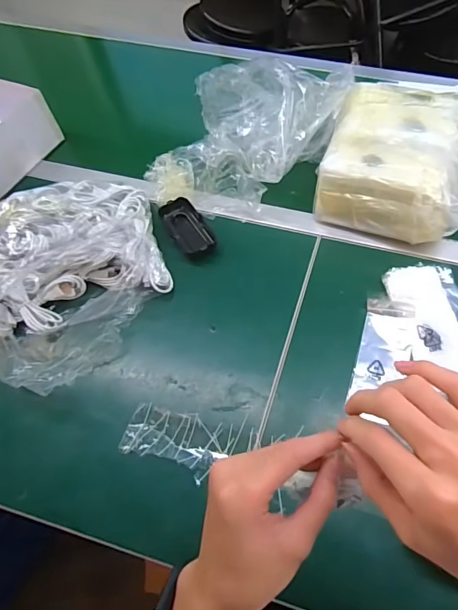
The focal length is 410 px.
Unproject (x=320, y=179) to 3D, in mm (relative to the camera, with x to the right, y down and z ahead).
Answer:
(132, -180, 552)

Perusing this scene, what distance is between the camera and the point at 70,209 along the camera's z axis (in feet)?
1.919

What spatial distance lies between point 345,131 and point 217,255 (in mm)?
258

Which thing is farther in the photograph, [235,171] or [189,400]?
[235,171]

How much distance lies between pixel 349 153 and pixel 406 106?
0.121m

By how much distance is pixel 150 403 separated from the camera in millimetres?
509

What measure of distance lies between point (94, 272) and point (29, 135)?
30.3 cm

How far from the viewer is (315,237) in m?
0.605

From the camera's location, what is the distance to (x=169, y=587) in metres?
0.304

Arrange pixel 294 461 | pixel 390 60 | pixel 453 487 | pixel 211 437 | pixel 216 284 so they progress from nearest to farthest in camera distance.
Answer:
pixel 453 487
pixel 294 461
pixel 211 437
pixel 216 284
pixel 390 60

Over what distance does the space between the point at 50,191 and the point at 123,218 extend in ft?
0.371

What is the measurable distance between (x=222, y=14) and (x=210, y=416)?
1.526 metres

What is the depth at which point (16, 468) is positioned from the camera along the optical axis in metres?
0.507

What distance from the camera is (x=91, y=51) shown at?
2145 mm

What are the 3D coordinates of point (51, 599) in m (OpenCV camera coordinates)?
(-0.488, 0.833, 1.283)

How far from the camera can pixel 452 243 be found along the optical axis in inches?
21.97

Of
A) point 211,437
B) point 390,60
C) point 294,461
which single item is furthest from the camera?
point 390,60

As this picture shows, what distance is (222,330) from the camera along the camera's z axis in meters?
0.548

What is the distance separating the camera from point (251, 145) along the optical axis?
1.967ft

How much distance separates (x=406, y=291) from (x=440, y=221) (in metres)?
0.105

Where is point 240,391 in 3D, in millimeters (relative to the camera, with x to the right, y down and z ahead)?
(18, 104, 504)

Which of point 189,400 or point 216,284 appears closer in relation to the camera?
point 189,400

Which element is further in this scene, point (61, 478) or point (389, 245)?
point (389, 245)
